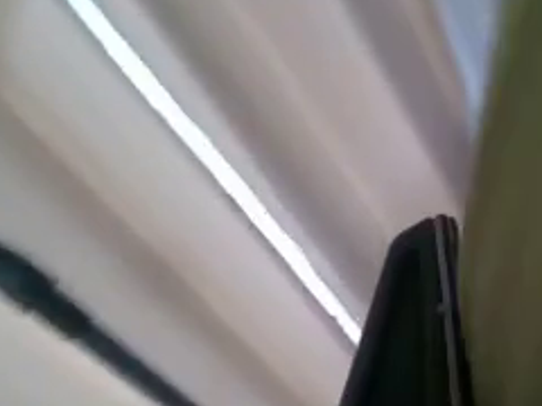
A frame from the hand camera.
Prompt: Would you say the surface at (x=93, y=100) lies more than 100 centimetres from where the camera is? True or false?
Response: false

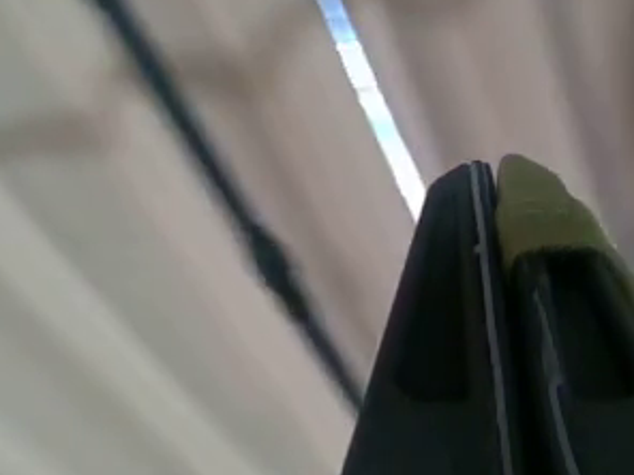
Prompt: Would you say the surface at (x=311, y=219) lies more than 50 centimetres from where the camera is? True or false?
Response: true

